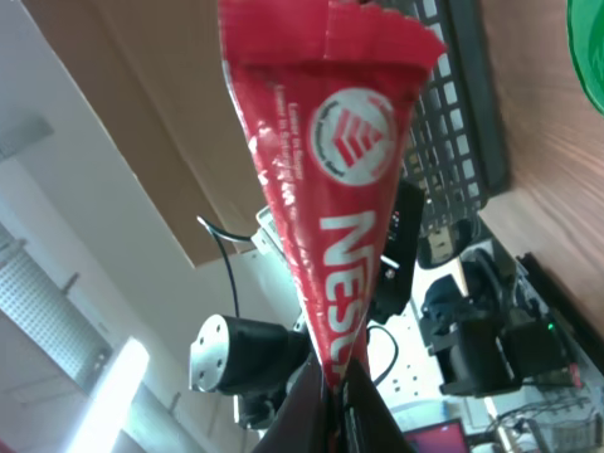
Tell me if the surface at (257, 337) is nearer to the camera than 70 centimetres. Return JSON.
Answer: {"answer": true}
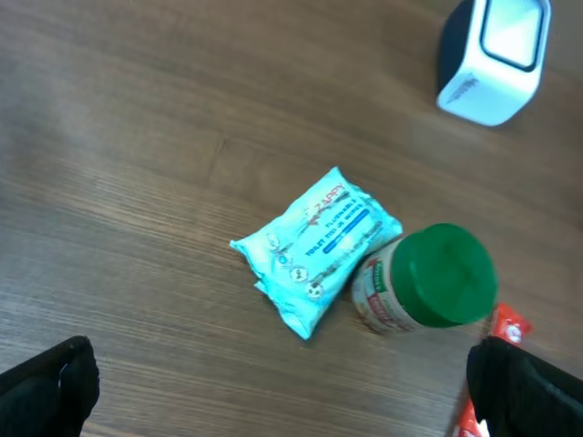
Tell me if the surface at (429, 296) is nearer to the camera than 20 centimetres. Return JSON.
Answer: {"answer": false}
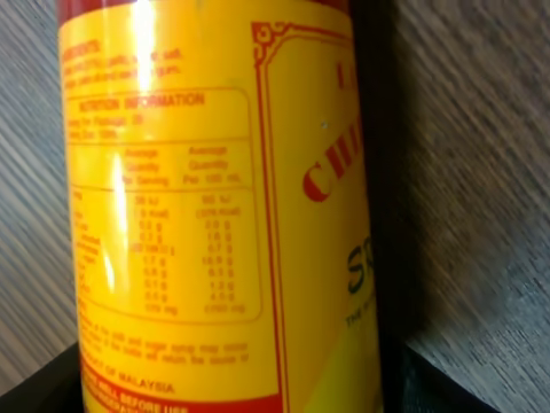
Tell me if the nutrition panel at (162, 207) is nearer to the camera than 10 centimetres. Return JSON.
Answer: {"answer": true}
